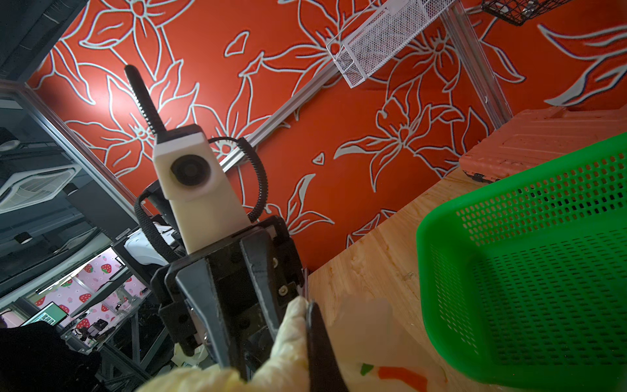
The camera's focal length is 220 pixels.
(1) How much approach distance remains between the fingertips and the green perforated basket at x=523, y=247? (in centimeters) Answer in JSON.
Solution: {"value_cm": 21.5}
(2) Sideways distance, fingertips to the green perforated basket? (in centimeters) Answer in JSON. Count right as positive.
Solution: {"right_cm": 34.3}
